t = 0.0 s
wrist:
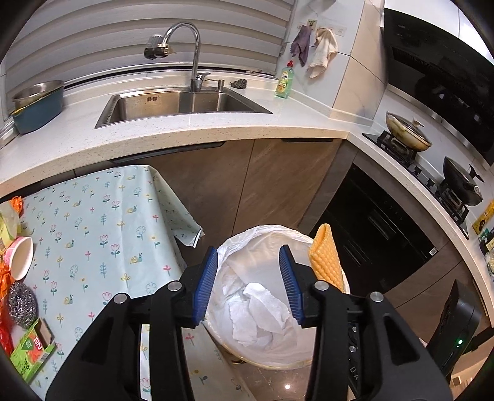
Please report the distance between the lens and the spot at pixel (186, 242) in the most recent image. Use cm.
~59.7 cm.
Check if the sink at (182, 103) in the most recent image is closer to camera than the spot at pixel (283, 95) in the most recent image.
Yes.
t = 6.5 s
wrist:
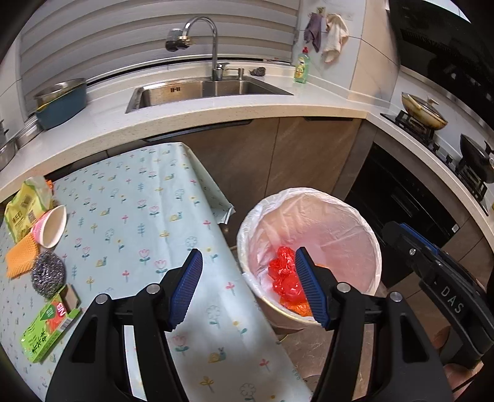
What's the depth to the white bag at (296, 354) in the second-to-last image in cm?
~20.8 cm.
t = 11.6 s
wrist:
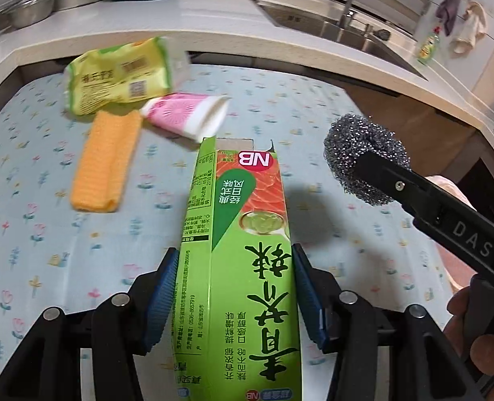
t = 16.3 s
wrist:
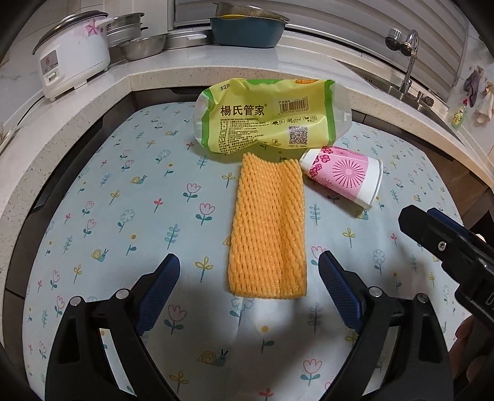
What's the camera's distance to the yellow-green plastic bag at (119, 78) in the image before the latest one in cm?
~25.4 cm.
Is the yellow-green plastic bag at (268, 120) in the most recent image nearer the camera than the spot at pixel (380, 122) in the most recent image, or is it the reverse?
The yellow-green plastic bag at (268, 120) in the most recent image.
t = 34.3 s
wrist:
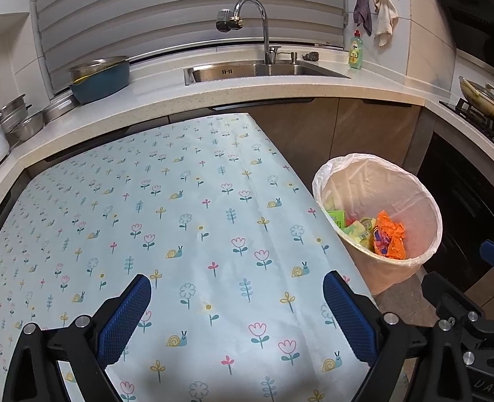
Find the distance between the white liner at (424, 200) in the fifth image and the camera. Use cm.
~32.1 cm.
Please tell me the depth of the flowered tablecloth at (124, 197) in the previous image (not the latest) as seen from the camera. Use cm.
~17.9 cm.
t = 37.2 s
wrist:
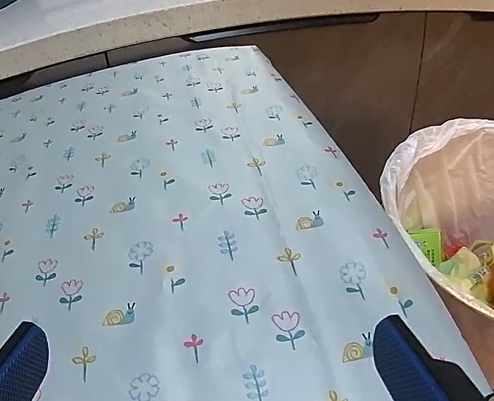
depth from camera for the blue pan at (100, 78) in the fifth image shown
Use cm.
~58.7 cm.
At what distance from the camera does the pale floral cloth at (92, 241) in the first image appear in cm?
~22.3 cm.
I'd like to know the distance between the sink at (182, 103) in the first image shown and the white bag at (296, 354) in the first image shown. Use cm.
~95.6 cm.
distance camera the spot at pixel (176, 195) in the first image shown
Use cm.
~49.5 cm.
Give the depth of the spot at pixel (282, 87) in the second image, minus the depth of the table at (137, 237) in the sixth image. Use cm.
42.5 cm.
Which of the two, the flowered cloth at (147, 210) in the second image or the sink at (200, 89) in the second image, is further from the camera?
The sink.
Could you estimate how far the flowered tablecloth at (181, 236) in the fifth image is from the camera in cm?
~24.7 cm.
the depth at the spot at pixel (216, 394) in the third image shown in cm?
~7.5 cm.
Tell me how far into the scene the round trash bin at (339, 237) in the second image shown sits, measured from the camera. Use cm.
~37.2 cm.
